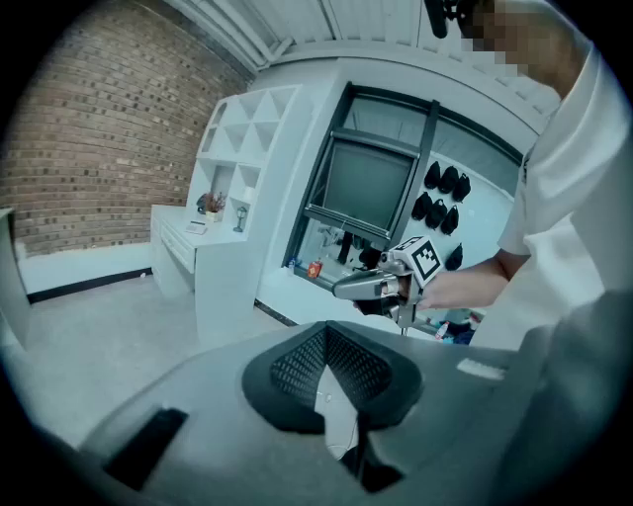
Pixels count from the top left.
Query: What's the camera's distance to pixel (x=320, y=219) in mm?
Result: around 1399 mm
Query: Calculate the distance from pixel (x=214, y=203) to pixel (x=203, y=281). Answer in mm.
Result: around 640 mm
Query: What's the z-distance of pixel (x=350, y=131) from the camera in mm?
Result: around 1208 mm
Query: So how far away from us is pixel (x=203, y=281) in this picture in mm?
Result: around 729 mm
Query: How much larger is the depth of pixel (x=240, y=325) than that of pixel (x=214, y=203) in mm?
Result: around 171 mm
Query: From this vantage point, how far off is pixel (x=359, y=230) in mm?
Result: around 1277 mm
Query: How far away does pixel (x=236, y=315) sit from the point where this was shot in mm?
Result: around 1137 mm
